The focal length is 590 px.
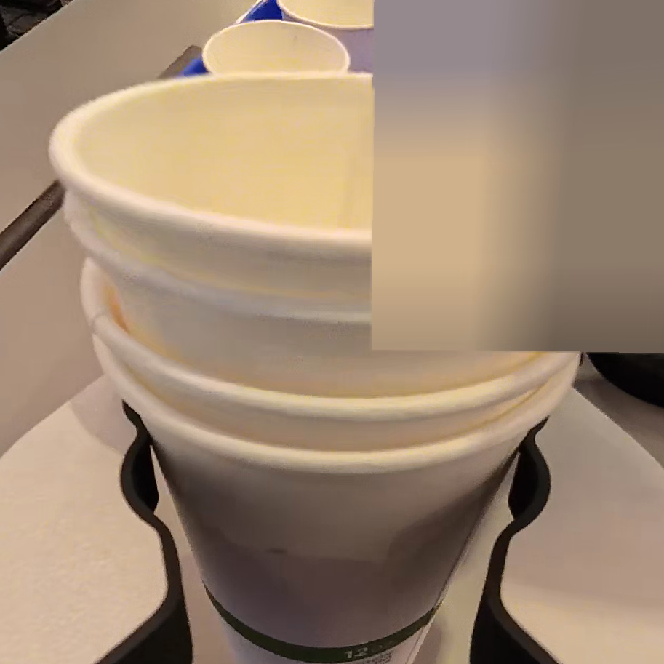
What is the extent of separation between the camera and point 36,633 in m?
0.064

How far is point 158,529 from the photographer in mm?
80

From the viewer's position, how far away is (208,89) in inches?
4.83

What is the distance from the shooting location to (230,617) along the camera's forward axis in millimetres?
123

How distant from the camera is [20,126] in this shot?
522mm

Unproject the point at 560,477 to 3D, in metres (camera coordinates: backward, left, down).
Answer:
(-0.091, -0.037, 0.024)

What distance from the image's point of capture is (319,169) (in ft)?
0.450

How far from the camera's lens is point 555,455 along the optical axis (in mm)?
96

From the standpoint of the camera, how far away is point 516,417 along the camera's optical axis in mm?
84

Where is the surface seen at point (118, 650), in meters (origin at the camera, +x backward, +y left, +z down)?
(-0.062, 0.024, 0.036)

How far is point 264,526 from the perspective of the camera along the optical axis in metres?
0.093
